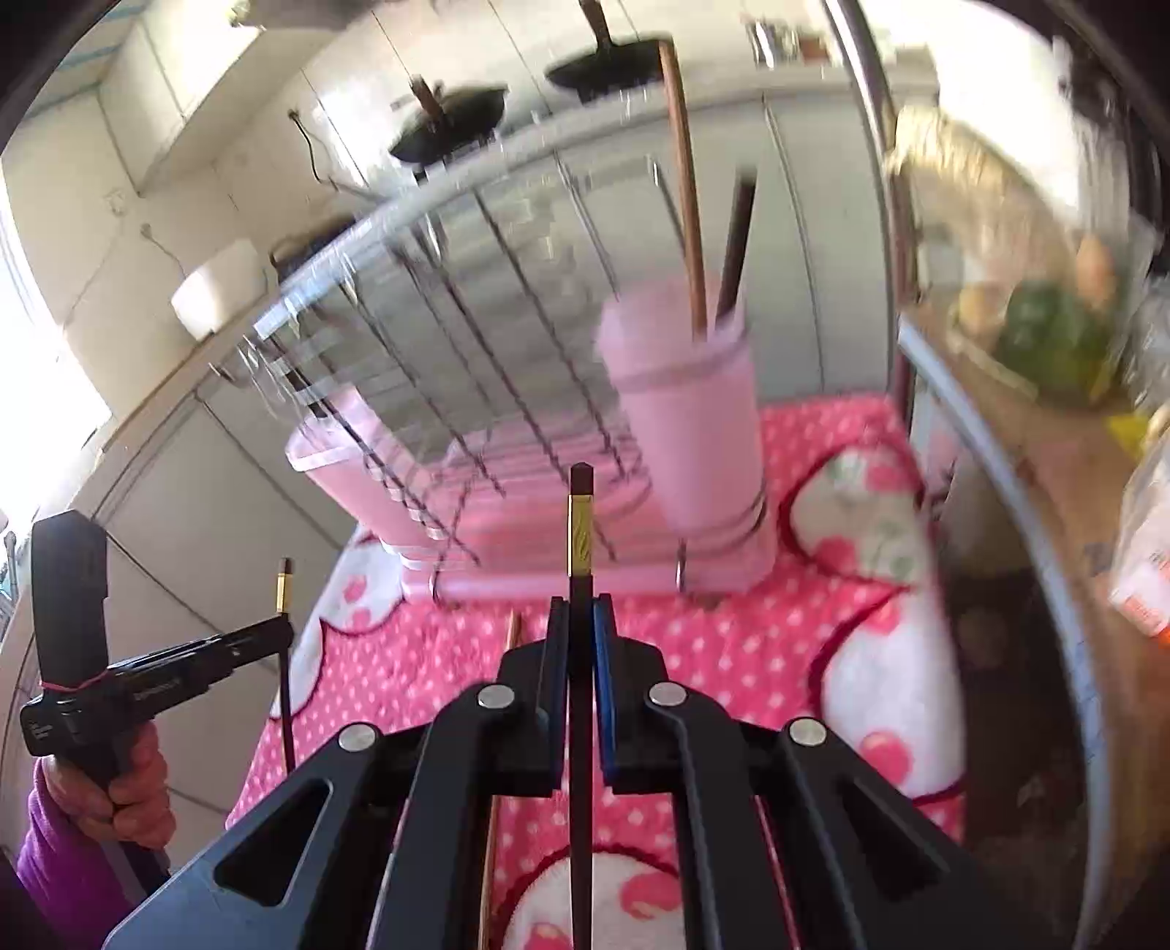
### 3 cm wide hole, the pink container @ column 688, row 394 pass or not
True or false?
false

